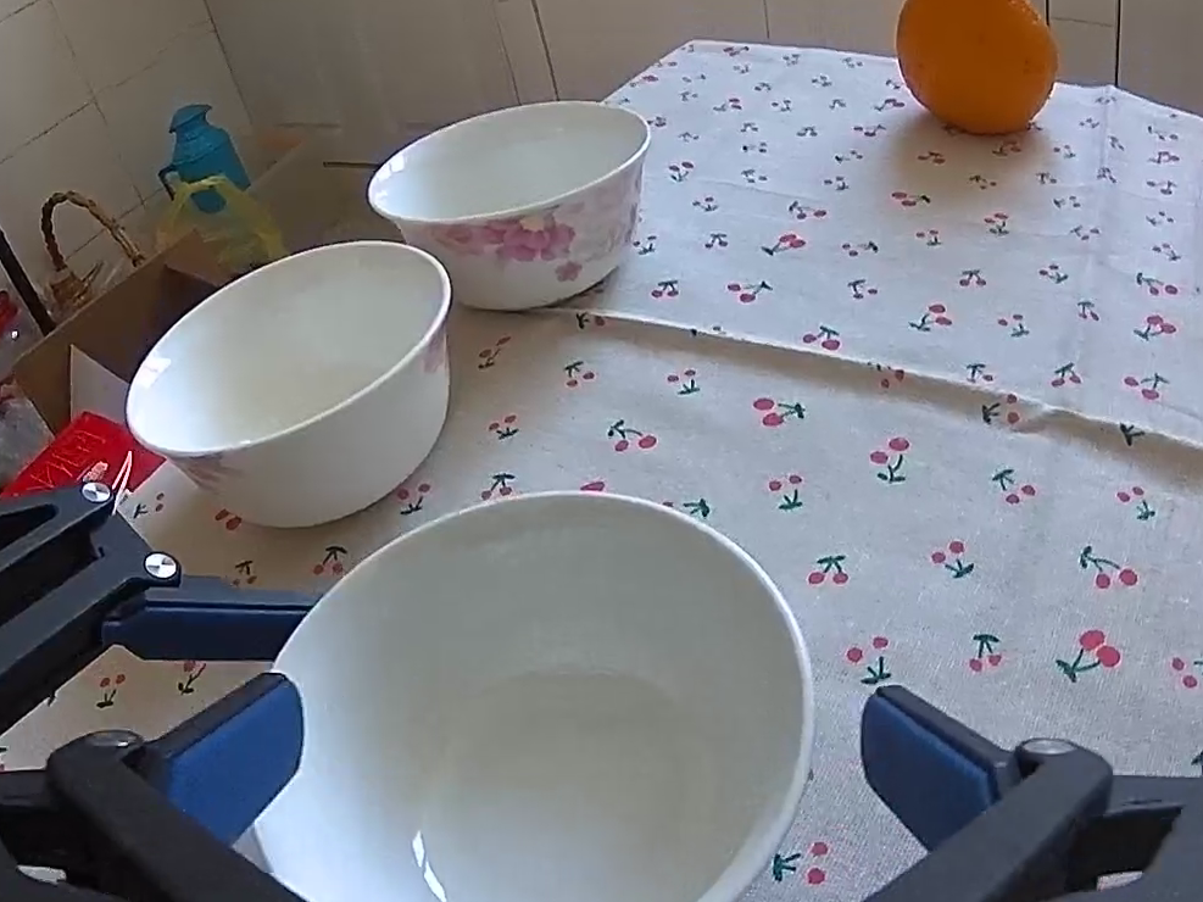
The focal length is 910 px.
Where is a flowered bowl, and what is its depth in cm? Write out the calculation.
Location: (538, 207)
Edges: (406, 239), (641, 176)
Size in the image = sqrt((641 - 406)**2 + (239 - 176)**2) = 243 px
Actual size ~ 8.7 cm
Distance from the camera = focal length * actual size / size in the image = 910 * 8.7 / 243 = 32.6 cm
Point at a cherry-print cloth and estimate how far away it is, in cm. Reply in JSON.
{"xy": [1025, 411], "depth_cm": 25.8}
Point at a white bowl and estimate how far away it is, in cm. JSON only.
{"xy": [313, 439], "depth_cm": 24.2}
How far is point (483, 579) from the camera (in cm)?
17.6
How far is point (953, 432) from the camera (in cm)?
26.2
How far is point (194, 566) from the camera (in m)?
0.285
